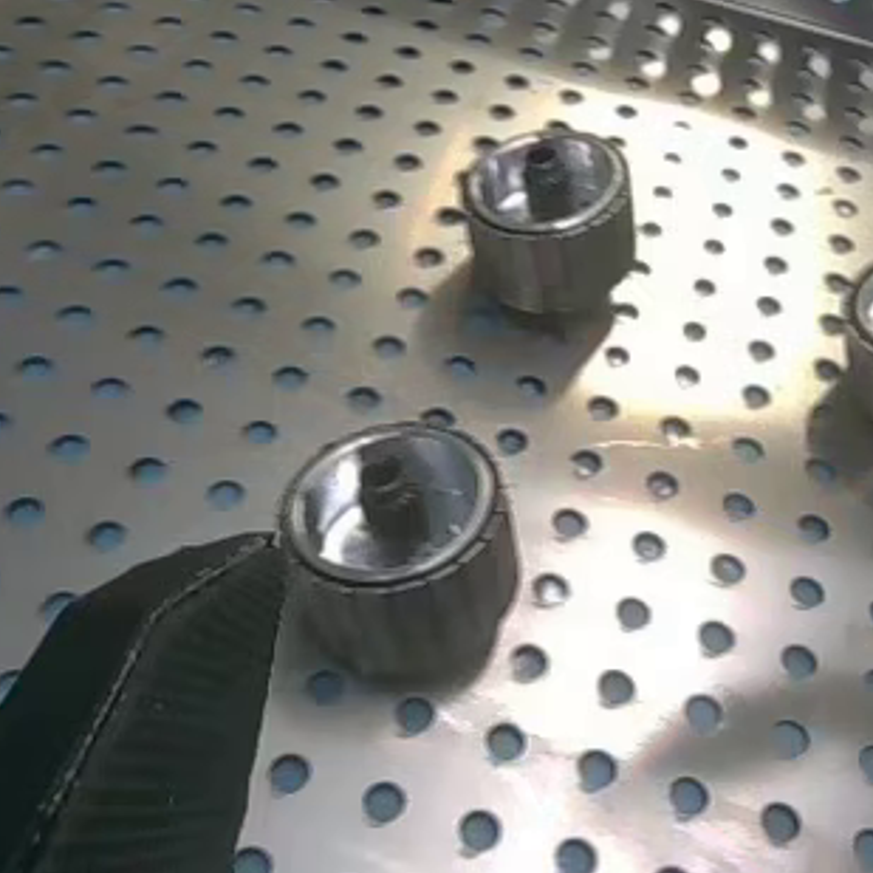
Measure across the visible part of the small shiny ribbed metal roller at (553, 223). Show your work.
Physical size ~ 3.2 cm
Endpoints: (472, 237), (631, 210)
Size in pixels = sqrt((631 - 472)**2 + (237 - 210)**2) = 161 px
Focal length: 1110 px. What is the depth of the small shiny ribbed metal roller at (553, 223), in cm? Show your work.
Depth = focal length * physical size / size in pixels = 1110 * 3.2 / 161 = 22.1 cm
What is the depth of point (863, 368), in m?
0.221
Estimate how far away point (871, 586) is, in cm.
20.4
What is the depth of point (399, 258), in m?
0.238
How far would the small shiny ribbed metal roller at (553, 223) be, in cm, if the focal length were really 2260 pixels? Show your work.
Depth = focal length * physical size / size in pixels = 2260 * 3.2 / 161 = 44.9 cm
